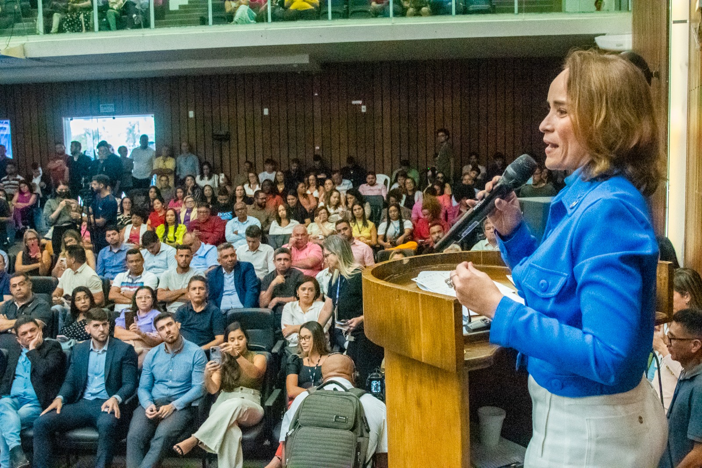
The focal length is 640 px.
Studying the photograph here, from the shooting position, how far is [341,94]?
10.7 m

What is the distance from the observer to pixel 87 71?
31.9ft

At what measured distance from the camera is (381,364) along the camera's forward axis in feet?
13.0

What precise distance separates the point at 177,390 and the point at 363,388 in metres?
1.14

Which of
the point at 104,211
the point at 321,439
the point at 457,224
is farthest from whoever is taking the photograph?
the point at 104,211

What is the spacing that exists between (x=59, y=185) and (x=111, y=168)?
806 millimetres

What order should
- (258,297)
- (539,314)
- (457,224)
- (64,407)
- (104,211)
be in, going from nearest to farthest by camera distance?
(539,314), (457,224), (64,407), (258,297), (104,211)

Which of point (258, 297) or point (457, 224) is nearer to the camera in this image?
point (457, 224)

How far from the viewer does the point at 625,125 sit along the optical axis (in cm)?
91

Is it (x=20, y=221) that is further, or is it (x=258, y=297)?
(x=20, y=221)

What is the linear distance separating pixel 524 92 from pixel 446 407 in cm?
979

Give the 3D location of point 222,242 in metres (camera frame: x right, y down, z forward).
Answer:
(-1.41, 0.09, 7.03)

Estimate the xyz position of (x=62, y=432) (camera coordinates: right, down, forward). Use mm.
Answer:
(-1772, 1219, 3951)

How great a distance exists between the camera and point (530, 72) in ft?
33.3

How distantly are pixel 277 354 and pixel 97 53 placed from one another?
6.05 metres

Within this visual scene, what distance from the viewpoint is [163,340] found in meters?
4.33

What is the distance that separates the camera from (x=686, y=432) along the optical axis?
2119mm

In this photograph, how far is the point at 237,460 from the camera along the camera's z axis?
144 inches

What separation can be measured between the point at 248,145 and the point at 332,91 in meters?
1.71

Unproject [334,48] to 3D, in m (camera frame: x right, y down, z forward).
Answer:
(-0.23, -2.51, 8.70)

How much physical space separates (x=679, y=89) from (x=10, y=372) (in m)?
4.83

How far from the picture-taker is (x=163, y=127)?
11102 mm

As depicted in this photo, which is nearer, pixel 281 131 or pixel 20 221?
pixel 20 221
